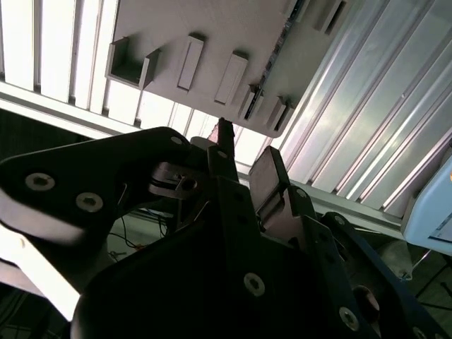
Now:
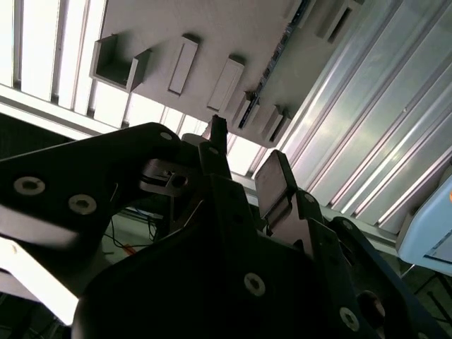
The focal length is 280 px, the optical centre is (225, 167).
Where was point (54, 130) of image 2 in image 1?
[71, 129]
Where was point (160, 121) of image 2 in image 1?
[170, 117]
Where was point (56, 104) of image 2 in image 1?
[73, 105]
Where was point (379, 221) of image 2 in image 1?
[384, 205]
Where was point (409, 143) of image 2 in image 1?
[409, 128]
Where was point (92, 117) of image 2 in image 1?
[106, 116]
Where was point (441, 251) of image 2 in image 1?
[444, 231]
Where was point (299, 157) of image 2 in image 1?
[302, 147]
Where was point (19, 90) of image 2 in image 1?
[39, 93]
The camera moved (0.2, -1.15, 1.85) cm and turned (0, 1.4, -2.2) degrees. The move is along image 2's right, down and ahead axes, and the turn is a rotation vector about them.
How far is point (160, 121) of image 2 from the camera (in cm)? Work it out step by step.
In image 1: (170, 117)
Lens distortion: small
Without the rotation = (170, 117) rotated by (0, -1.4, 2.2) degrees = (165, 115)
Parallax in y = 115 - 121 = -6 px, too small to triangulate
Depth by eye ≈ 31.8 cm
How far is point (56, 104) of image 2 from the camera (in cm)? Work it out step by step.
In image 1: (73, 105)
Lens distortion: small
Without the rotation = (73, 105) rotated by (0, -1.4, 2.2) degrees = (67, 98)
Parallax in x = 67 - 56 = 11 px
Pixels from centre = 67 - 225 = -158 px
Depth = (focal length × move right - pixels from centre × move ahead) / parallax = (280 × 0.2 - (-158) × 1.85) / 11 = (56 - (-292.3)) / 11 = 348.3 / 11 = 31.7 cm
